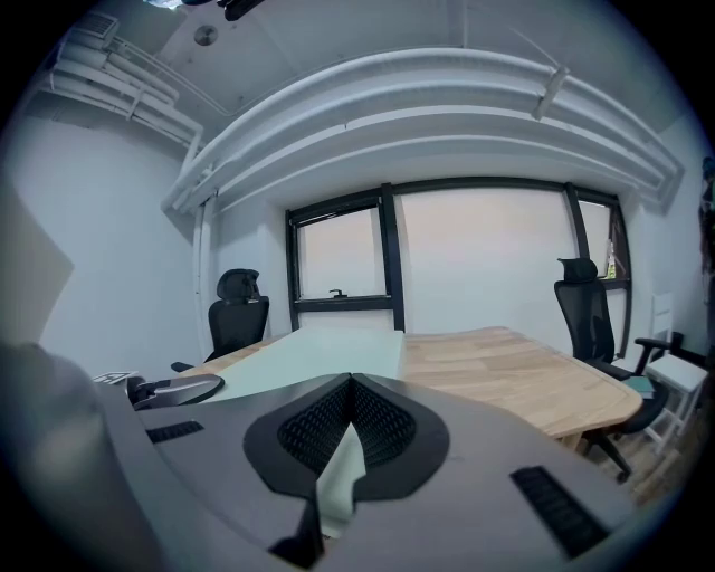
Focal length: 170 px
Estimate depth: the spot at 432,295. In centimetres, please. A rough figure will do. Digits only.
110
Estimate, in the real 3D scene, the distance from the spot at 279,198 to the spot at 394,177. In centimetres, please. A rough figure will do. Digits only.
88
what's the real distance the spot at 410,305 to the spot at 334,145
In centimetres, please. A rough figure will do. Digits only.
120
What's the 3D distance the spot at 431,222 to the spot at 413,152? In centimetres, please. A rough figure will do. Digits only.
48
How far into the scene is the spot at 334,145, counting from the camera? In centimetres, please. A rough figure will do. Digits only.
92
